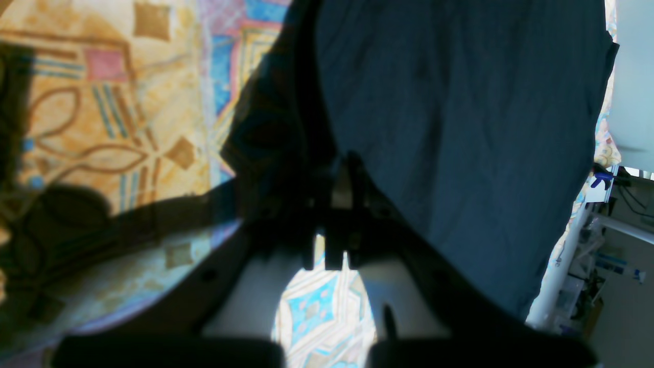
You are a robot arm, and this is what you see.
I'd like the distance from the camera to the spot at column 314, row 42. Tell me briefly.
Close to 9.4 centimetres.
Between the spot at column 269, row 184 and the spot at column 21, row 182, how far is it? Answer in a sentence.
It comes to 5.9 centimetres.
farther from camera: the spot at column 625, row 110 than the spot at column 84, row 203?
Yes.
does the camera sit more than 5.9 centimetres from the spot at column 307, row 304
Yes.
does the spot at column 156, row 119 exceed 13 centimetres in distance from the camera
No.
Is the spot at column 21, row 182 at less than 10 centimetres from the camera?
Yes.
Taking depth into account, what's the distance between the spot at column 307, row 304 and the spot at column 84, row 203? Tell me briefly.
approx 9.9 centimetres
